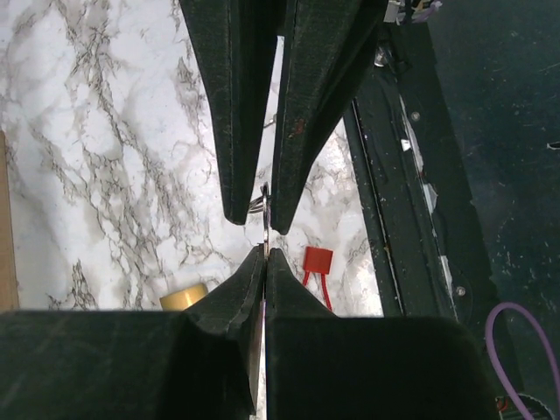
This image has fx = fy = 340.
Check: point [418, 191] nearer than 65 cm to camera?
yes

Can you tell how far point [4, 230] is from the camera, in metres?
roughly 0.438 m

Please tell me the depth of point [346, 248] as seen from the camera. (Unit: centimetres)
roughly 44.7 cm

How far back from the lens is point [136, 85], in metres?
roughly 0.473 m

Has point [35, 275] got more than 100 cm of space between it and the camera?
no

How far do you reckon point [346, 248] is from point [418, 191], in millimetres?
roughly 125 mm

